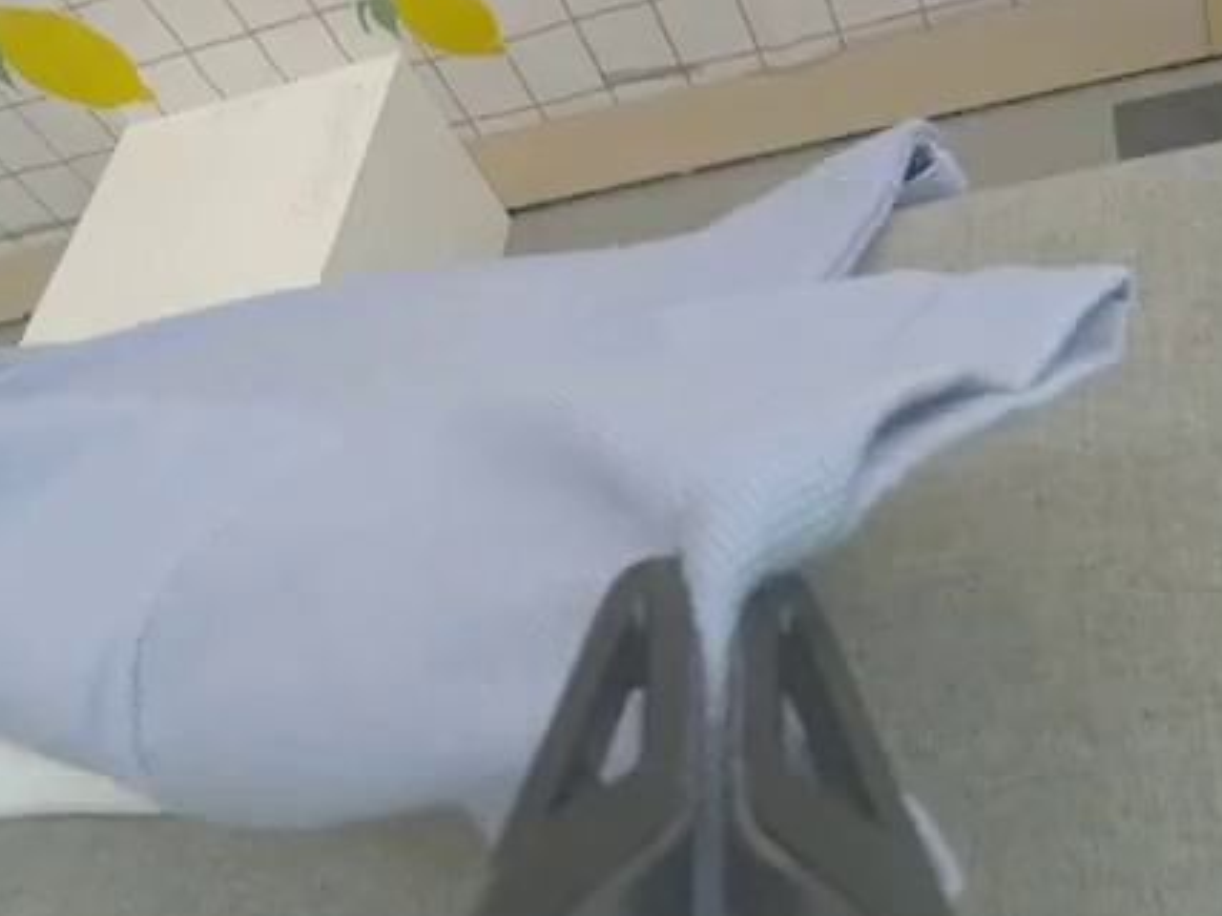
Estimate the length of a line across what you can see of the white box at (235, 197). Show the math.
Real size ≈ 25.0 cm
Opposite edges: (75, 229), (468, 152)
Size in the image = √((468 − 75)² + (229 − 152)²) = 400 px
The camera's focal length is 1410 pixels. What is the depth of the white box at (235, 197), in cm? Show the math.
Distance = focal length × real size ÷ size in the image = 1410 × 25.0 ÷ 400 = 88.1 cm
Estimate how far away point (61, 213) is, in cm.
100.4
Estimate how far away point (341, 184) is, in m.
0.791
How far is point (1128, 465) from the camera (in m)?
0.241
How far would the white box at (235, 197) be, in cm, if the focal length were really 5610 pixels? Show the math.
Distance = focal length × real size ÷ size in the image = 5610 × 25.0 ÷ 400 = 350.6 cm
